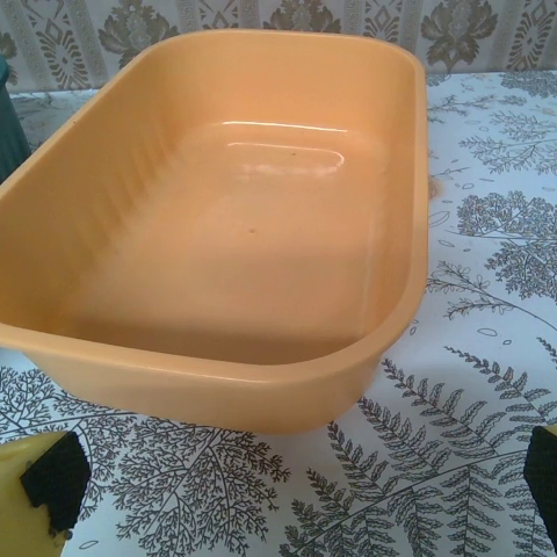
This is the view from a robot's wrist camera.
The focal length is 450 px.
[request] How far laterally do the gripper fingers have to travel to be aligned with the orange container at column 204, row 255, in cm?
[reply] 5 left
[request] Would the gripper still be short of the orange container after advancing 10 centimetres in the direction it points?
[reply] Yes
